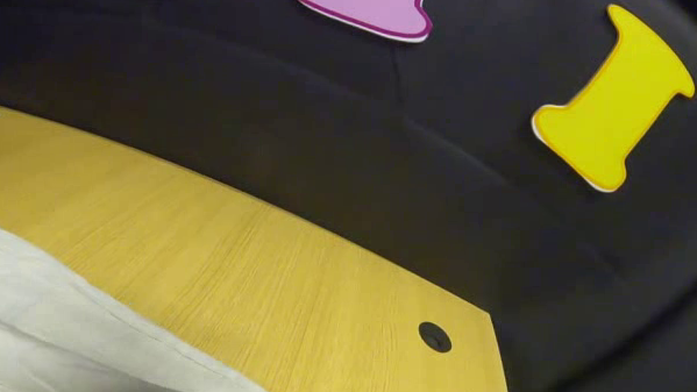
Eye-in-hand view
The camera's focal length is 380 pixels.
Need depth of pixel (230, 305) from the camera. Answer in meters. About 0.337 meters from the camera.
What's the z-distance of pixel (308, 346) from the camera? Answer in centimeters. Maybe 33.4 centimeters.
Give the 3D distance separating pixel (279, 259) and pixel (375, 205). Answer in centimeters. About 17.1 centimeters apart.
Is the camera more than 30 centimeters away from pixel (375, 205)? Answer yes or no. yes
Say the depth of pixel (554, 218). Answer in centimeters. Maybe 48.8 centimeters.
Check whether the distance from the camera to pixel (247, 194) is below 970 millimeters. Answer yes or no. yes
